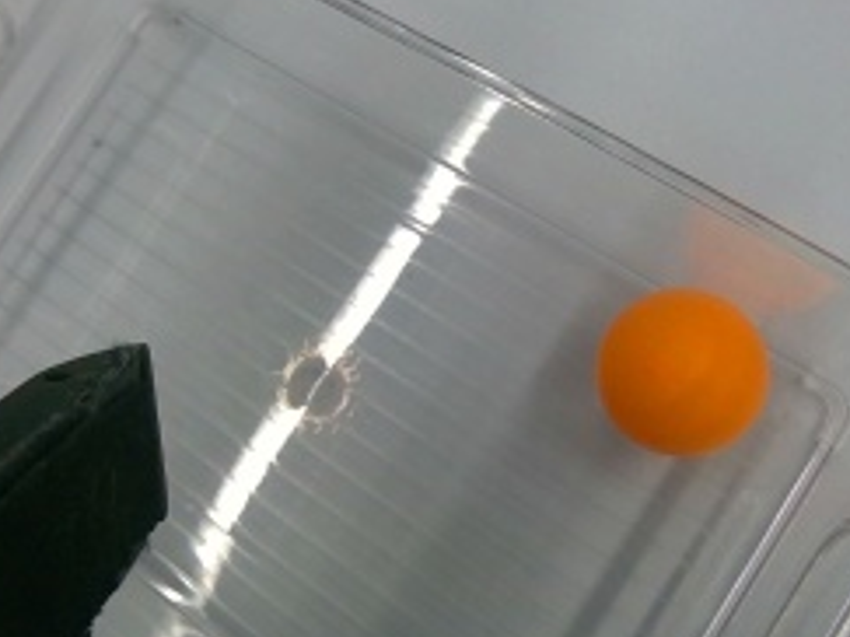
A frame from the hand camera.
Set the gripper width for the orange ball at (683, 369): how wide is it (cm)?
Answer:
About 4 cm.
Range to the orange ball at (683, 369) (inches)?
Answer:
About 7 in.
